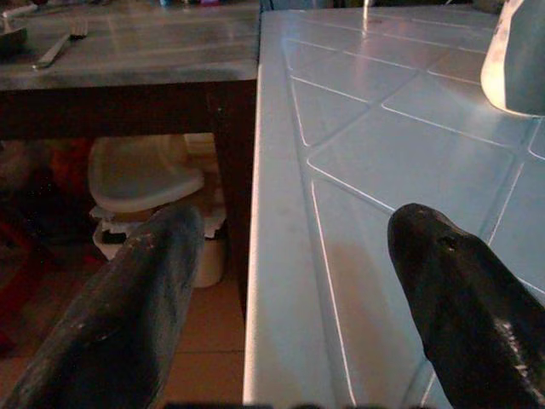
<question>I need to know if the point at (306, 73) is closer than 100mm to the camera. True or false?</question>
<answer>False.</answer>
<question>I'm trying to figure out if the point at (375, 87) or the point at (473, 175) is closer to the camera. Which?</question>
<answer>The point at (473, 175).</answer>
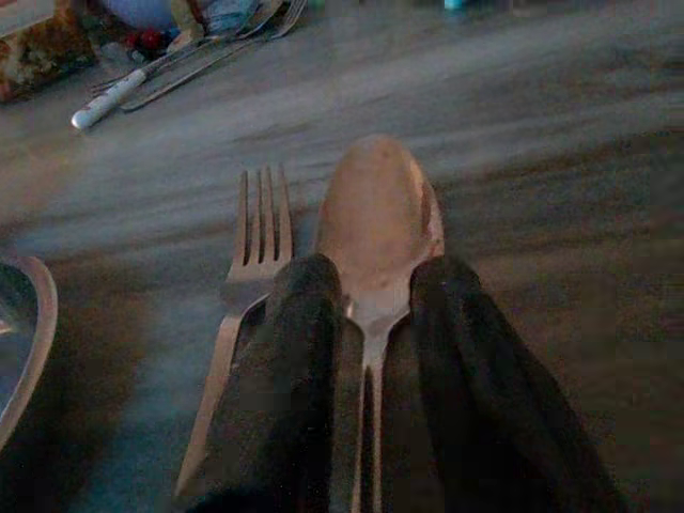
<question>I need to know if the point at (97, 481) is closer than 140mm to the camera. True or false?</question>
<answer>True.</answer>
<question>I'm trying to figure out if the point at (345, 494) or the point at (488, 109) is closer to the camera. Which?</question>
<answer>The point at (345, 494).</answer>
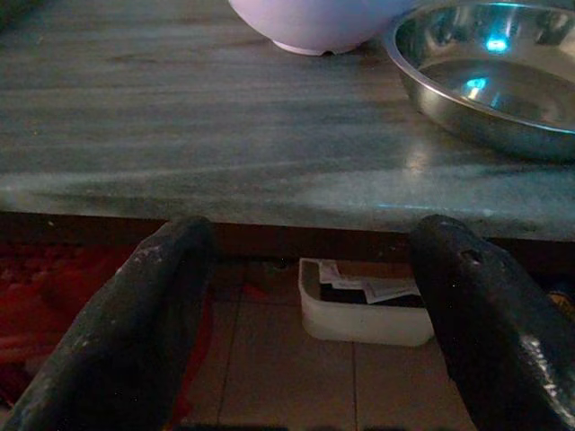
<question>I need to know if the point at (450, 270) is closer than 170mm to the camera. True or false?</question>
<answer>True.</answer>
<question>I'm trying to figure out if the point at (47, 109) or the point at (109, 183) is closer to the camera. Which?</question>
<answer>The point at (109, 183).</answer>
